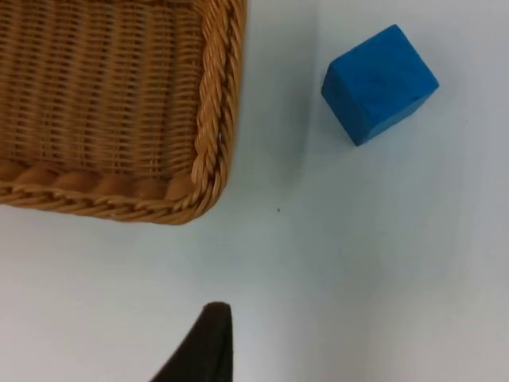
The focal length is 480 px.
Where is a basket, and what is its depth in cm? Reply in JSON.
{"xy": [214, 143], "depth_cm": 28.3}
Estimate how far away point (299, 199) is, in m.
0.34
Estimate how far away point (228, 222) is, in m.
0.34
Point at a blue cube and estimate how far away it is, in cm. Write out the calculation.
Location: (379, 83)
Endpoints: (333, 113), (419, 55)
Size in pixels = √((419 - 333)² + (113 - 55)²) = 104 px
Real size ≈ 6.7 cm
Distance from the camera = focal length · real size / size in pixels = 480 · 6.7 / 104 = 30.9 cm
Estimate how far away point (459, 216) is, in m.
0.34
